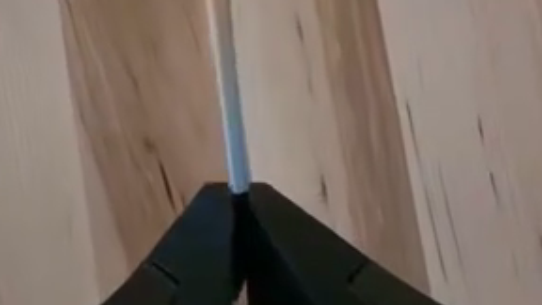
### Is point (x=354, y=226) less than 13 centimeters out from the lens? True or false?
False.

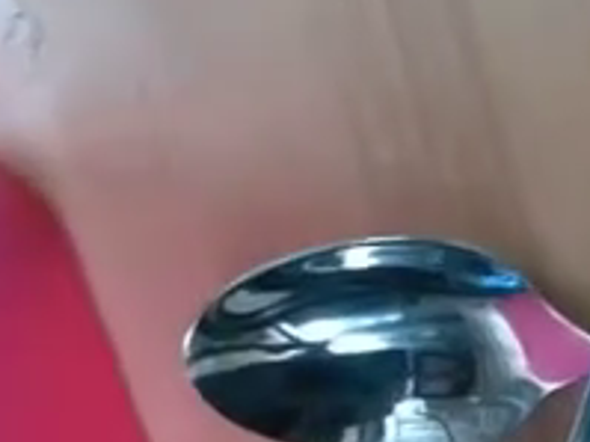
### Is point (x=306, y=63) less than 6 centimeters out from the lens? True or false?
False.

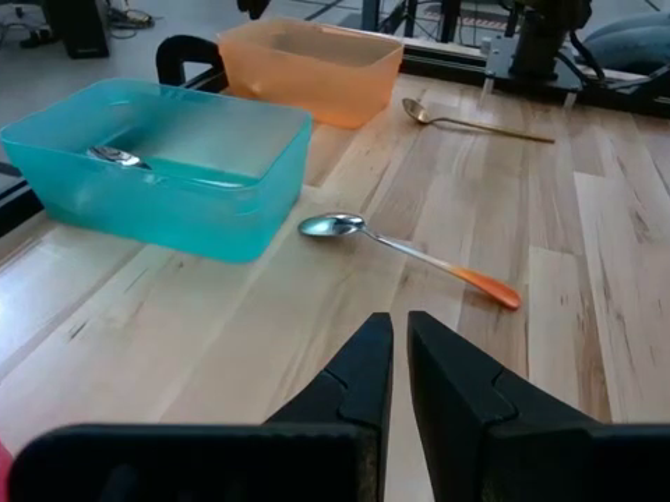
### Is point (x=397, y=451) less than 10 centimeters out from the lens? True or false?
False.

